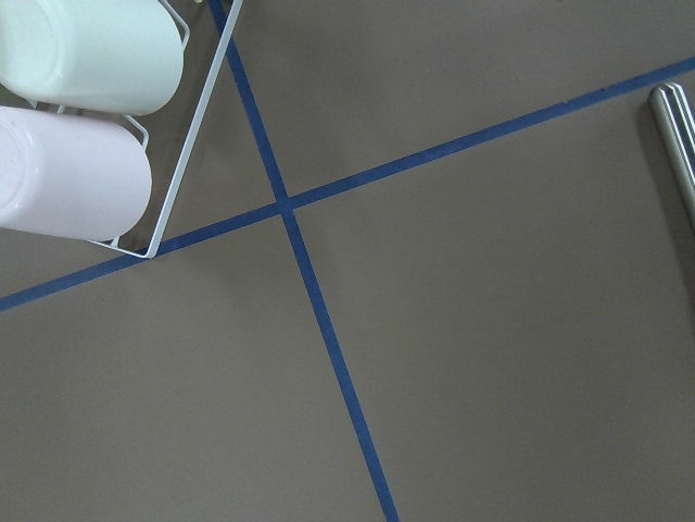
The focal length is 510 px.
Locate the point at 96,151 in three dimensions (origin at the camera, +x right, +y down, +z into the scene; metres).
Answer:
(-0.134, -0.060, 0.269)

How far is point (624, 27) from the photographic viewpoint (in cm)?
39.5

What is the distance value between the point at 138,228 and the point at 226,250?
7.0 cm

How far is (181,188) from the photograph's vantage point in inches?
15.63

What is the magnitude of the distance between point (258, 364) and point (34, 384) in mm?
178

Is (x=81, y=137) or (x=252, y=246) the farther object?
(x=252, y=246)

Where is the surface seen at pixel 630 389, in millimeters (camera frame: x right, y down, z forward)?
(218, 97, 389)

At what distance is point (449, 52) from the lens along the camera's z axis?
15.62 inches

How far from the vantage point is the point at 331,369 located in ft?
1.288

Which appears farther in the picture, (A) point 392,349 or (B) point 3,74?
(A) point 392,349

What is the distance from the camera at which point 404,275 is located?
39.3 centimetres

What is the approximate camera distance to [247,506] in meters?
0.391

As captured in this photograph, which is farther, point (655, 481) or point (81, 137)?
point (655, 481)

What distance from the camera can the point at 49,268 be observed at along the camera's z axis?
0.397 meters

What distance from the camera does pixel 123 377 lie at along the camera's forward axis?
0.394m

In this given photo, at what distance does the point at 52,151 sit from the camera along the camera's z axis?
0.797 feet

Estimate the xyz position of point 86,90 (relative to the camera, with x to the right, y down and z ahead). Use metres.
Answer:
(-0.136, -0.090, 0.262)

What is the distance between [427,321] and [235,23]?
0.914ft

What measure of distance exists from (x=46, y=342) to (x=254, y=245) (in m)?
0.181

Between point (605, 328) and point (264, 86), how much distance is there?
1.069ft

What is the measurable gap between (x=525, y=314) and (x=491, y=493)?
14.0 centimetres
